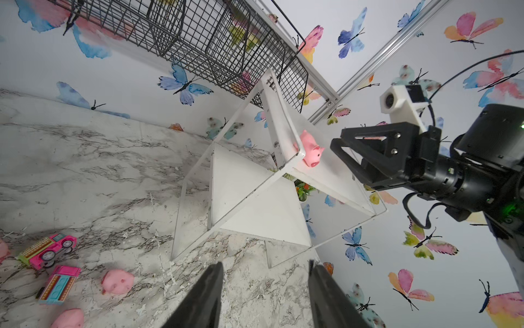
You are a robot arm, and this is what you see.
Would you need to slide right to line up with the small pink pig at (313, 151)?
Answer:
yes
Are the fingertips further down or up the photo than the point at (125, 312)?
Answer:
up
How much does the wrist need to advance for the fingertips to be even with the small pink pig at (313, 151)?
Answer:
15.2 centimeters
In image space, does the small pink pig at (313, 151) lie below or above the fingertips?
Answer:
above
